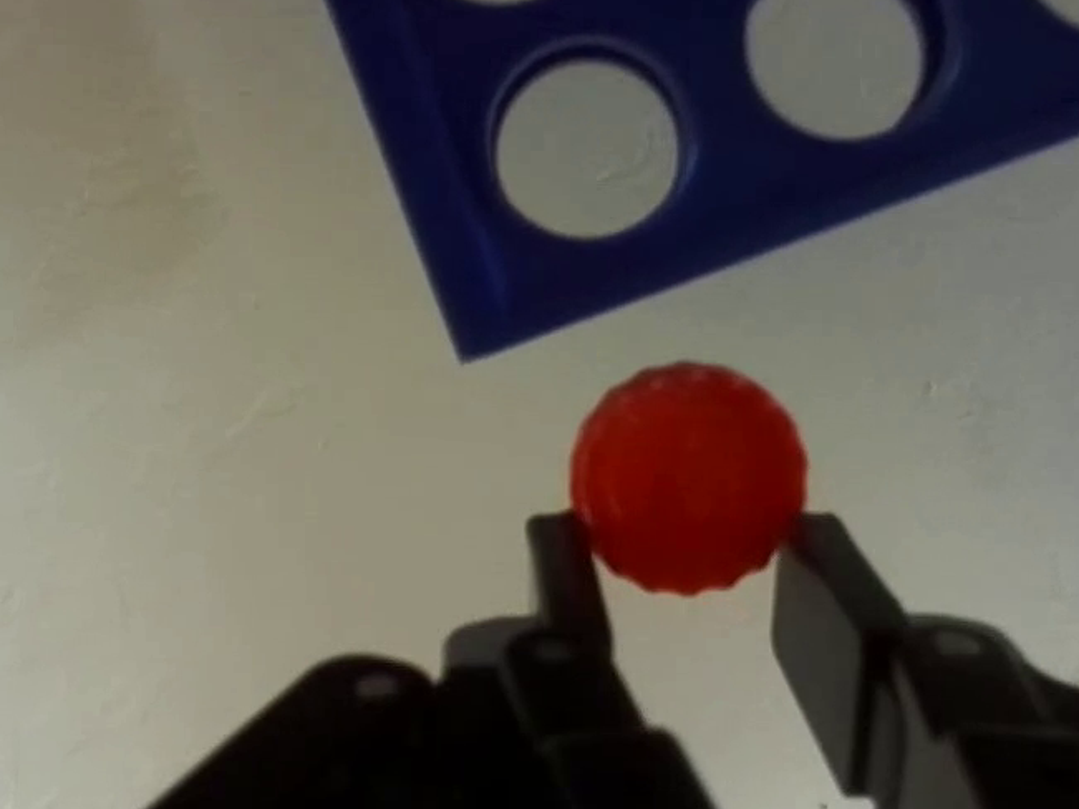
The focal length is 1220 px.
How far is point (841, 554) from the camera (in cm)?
15.1
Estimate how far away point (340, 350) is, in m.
0.349
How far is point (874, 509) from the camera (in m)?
0.344
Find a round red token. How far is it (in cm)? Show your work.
Pixel: (688, 468)
Edges: (638, 375), (740, 578)
Span in pixels = √((740 - 638)² + (578 - 375)²) = 227 px
True span ≈ 3.1 cm
Distance = focal length · true span / span in pixels = 1220 · 3.1 / 227 = 16.7 cm
